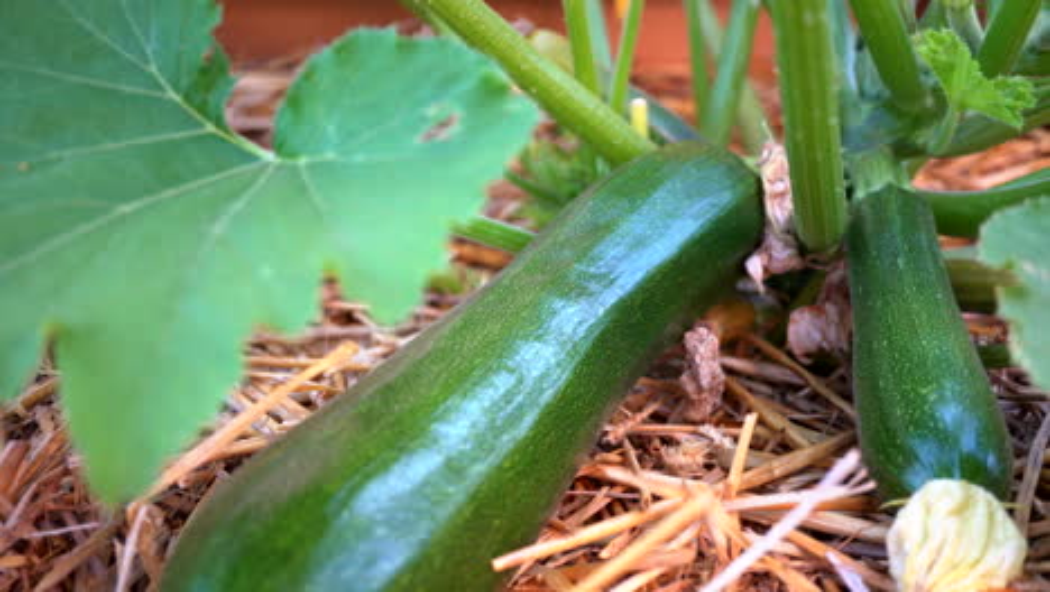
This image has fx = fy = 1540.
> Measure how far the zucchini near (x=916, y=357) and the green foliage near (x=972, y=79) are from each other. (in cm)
11 cm
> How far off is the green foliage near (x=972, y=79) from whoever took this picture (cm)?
62 cm
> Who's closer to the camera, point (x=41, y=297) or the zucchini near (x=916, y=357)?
Point (x=41, y=297)
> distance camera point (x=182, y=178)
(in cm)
56 cm
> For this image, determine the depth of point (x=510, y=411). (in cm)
58 cm
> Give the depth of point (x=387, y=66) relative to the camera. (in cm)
57 cm
